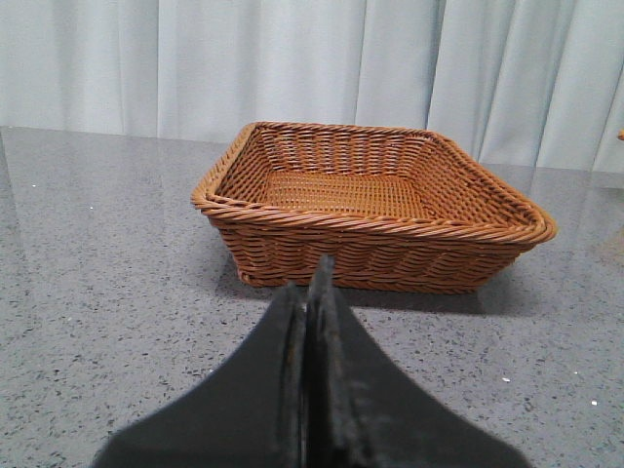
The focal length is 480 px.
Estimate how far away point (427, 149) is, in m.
0.584
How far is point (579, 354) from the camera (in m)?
0.293
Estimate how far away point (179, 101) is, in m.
0.762
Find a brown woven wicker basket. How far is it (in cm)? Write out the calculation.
Location: (375, 219)
Edges: (191, 201), (548, 214)
Apparent span = sqrt((548 - 191)^2 + (214 - 201)^2) = 357 px
Physical span ≈ 24.1 cm
Distance = focal length * physical span / apparent span = 480 * 24.1 / 357 = 32.4 cm
